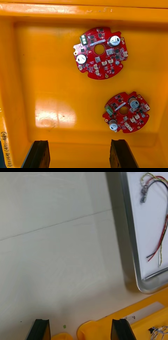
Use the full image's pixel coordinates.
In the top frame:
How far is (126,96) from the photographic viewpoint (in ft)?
0.91

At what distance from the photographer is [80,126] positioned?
31.1cm

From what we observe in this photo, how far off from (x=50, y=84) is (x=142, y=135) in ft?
0.78

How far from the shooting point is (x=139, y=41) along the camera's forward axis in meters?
0.24

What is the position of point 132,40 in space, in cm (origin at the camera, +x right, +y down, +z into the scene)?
(8.6, -7.7, 24.1)

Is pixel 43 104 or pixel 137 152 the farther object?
pixel 137 152

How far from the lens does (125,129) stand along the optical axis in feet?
0.96

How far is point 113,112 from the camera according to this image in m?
0.29

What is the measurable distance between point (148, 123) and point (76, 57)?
21.6 cm

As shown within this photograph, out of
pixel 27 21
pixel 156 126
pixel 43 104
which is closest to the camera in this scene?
pixel 27 21

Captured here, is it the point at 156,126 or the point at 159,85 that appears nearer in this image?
the point at 159,85

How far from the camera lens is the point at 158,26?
0.22 meters

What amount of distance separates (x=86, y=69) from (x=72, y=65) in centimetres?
2.9

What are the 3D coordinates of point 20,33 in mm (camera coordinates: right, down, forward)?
(-113, -90, 237)

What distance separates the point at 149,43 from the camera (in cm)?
24.3

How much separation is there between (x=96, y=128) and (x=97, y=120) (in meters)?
0.02

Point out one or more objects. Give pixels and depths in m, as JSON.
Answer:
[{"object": "yellow bin", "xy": [41, 86], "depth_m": 0.275}, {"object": "handwritten black marking", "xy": [7, 146], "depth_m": 0.253}]

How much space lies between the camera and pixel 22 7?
16.5cm
